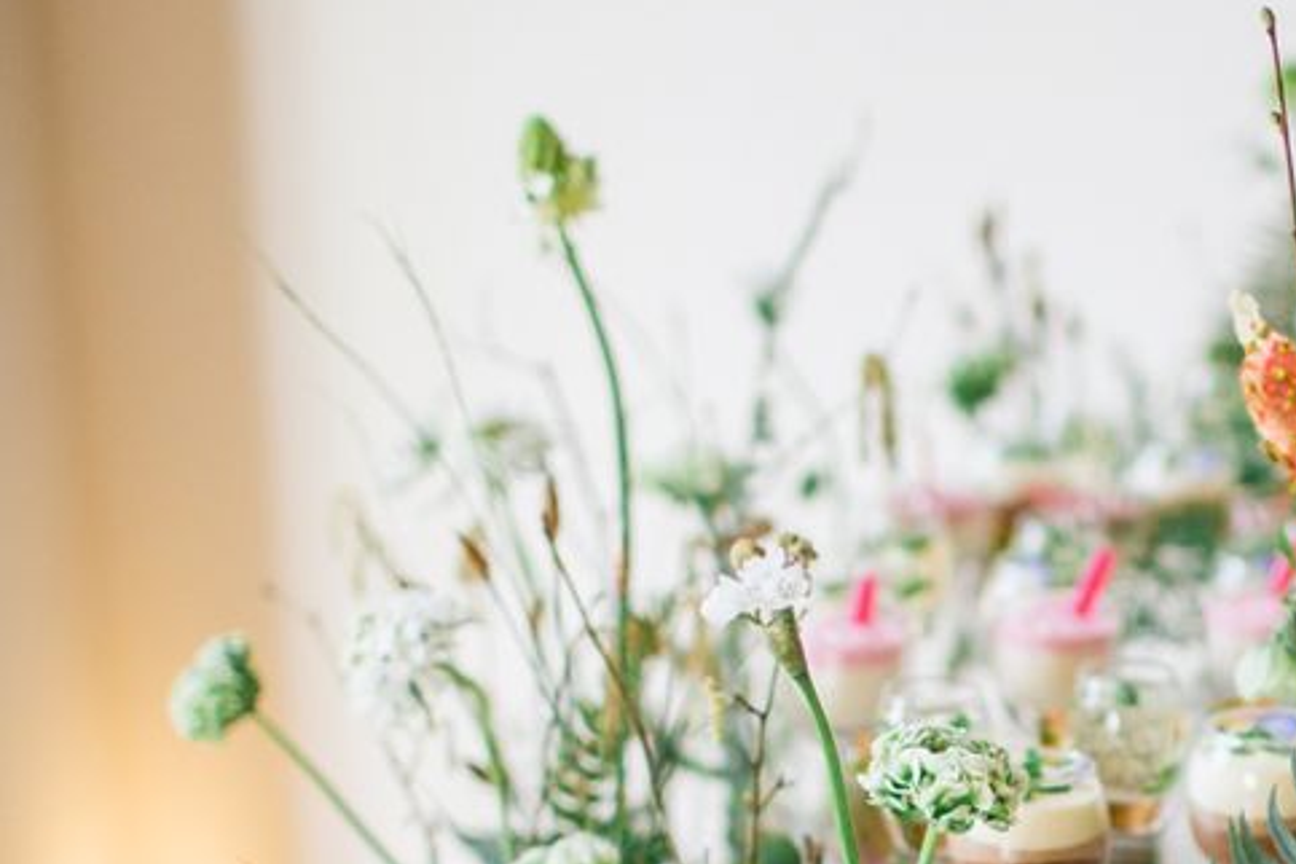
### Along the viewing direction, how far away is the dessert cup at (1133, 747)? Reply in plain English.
That's 1.54 meters.

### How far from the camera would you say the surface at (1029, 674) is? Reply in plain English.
Around 1.83 meters.

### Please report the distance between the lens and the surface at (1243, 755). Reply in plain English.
That's 1.38 meters.

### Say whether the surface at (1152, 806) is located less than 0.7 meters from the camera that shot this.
Nope.

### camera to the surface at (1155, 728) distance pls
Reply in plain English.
Roughly 1.54 meters from the viewpoint.

